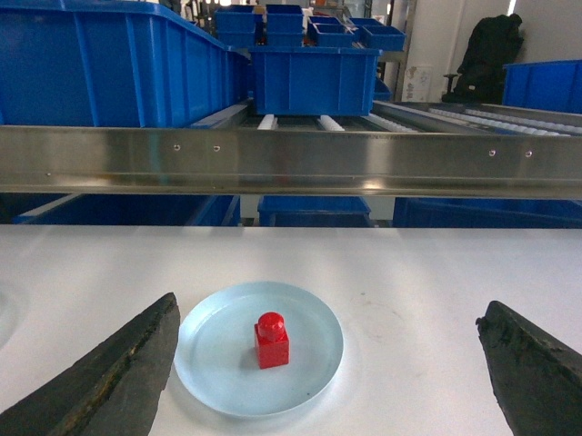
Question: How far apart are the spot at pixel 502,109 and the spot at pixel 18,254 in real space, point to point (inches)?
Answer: Just about 54.9in.

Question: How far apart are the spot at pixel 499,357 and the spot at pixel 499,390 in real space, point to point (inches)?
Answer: Just about 0.3in.

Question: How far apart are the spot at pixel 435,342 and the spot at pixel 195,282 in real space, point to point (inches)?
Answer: Just about 12.3in.

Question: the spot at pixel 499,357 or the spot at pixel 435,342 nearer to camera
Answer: I'd say the spot at pixel 499,357.

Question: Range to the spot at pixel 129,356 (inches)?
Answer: The camera is 2.9in from the spot at pixel 129,356.

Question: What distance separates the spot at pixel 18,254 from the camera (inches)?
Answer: Its depth is about 21.2in.

